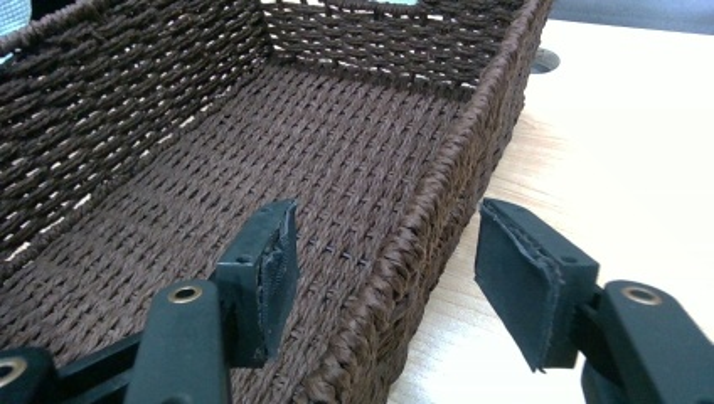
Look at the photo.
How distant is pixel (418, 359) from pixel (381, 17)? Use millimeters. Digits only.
265
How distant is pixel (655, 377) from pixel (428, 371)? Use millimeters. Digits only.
152
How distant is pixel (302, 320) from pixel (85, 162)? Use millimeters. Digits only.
205
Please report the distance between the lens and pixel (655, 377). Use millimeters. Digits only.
47
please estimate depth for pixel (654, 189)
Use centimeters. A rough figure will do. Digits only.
24
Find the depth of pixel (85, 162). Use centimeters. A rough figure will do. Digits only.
27
